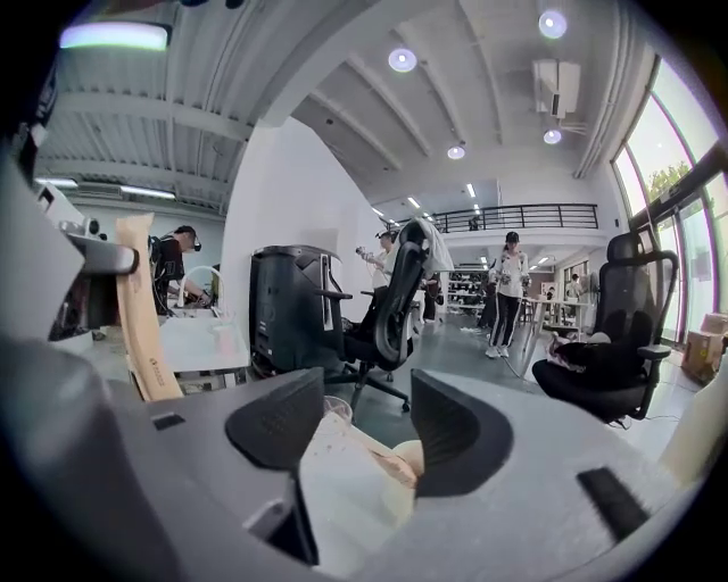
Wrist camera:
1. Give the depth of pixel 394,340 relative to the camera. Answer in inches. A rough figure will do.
36
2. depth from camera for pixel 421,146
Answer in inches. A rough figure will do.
198
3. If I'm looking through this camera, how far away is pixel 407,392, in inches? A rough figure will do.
45
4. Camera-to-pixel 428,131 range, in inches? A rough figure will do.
175
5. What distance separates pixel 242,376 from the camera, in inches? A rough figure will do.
22
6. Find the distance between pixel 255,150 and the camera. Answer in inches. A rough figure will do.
46
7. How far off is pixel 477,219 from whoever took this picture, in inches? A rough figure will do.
196
